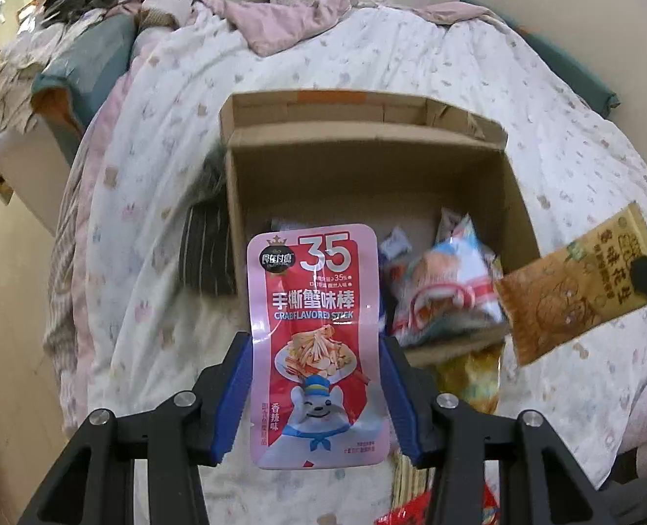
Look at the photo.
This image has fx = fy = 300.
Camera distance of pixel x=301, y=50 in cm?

55.6 cm

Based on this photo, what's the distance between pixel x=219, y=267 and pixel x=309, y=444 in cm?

21.7 cm

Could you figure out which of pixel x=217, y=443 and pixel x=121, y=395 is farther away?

pixel x=121, y=395

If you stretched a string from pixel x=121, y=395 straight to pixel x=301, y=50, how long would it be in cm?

71.0 cm

